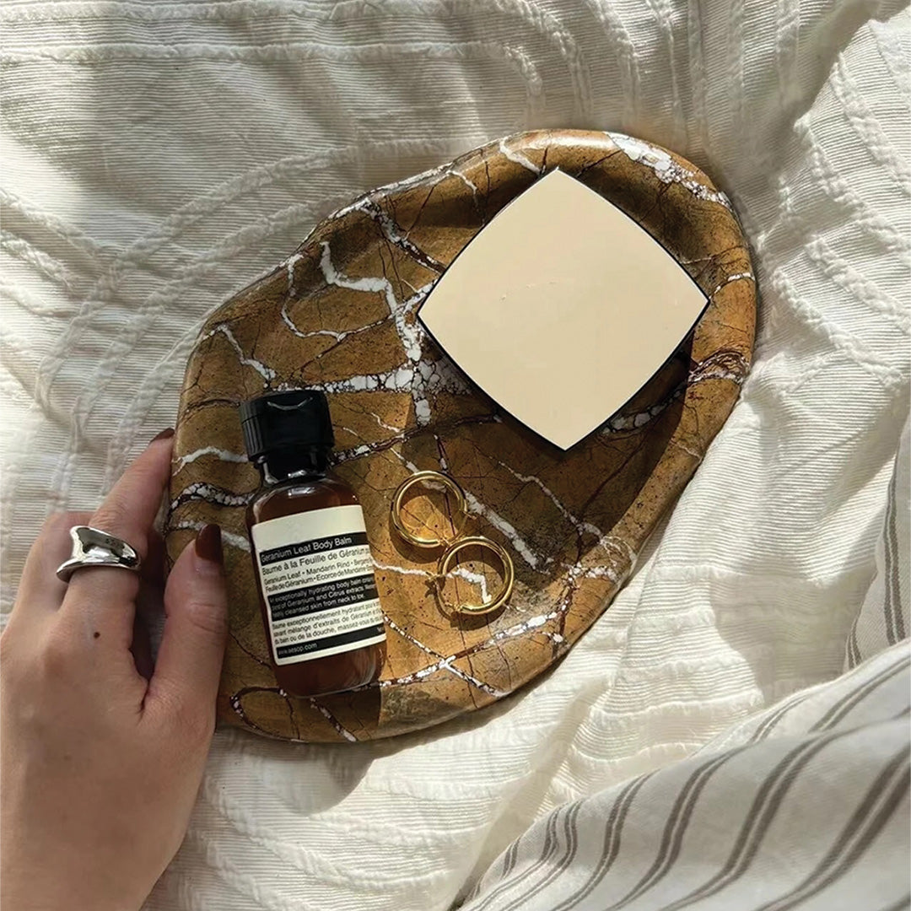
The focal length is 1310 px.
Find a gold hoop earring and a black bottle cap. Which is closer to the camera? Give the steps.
Gold hoop earring: pixel (484, 546), depth ≈ 43.3 cm
Black bottle cap: pixel (286, 422), depth ≈ 38.9 cm
Comparison: 38.9 < 43.3
Answer: black bottle cap
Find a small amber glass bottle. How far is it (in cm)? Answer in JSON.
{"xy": [309, 550], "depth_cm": 38.6}
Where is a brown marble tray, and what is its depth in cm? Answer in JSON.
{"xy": [454, 426], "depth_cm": 43.7}
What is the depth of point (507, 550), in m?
0.435
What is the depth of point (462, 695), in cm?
42.8
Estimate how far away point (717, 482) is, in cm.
42.1
